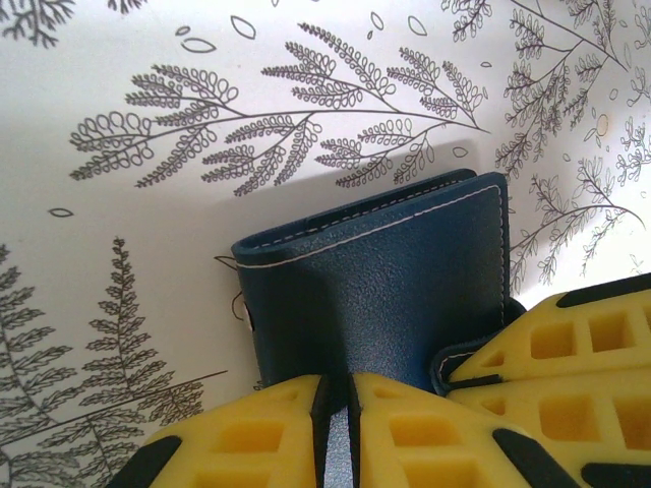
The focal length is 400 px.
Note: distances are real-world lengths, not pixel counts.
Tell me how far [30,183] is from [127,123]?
0.019 m

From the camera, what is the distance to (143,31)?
2.75 inches

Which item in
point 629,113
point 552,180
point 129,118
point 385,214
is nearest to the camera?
point 129,118

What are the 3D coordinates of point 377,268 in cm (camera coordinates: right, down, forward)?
(1.1, 0.6, 9.3)

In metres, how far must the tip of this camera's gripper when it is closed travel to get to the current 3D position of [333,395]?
0.003

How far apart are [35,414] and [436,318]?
0.294 feet

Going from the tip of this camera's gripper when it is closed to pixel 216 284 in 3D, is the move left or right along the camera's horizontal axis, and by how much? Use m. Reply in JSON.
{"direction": "left", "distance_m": 0.026}

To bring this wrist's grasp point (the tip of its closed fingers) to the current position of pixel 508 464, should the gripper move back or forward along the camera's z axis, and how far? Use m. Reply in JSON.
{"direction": "back", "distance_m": 0.040}

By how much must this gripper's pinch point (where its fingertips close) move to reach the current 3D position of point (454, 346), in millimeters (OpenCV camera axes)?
(33, -6, 15)

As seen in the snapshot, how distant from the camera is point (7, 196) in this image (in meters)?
0.064

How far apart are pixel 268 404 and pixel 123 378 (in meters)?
0.030

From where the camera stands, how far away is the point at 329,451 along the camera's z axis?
9.9 centimetres

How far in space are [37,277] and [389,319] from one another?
7.3cm

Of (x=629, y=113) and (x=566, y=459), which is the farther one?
(x=629, y=113)

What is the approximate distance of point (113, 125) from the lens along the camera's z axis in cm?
7.0

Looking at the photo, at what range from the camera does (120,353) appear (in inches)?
3.04

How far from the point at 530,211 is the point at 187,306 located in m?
0.122

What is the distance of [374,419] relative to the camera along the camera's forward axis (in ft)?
0.220

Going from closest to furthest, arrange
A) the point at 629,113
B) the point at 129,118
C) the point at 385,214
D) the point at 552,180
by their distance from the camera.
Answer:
the point at 129,118 → the point at 385,214 → the point at 552,180 → the point at 629,113

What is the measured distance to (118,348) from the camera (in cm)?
7.7

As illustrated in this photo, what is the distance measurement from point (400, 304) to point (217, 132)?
58 mm

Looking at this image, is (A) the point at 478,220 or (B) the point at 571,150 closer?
(A) the point at 478,220

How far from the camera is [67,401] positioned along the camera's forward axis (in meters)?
0.074

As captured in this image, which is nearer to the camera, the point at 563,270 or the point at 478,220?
the point at 478,220

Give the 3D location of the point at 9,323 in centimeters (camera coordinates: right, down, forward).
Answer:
(-5.4, 1.4, 6.7)

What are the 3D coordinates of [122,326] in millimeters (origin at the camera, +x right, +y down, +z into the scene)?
(-40, 16, 77)

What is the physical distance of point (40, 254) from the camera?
67mm
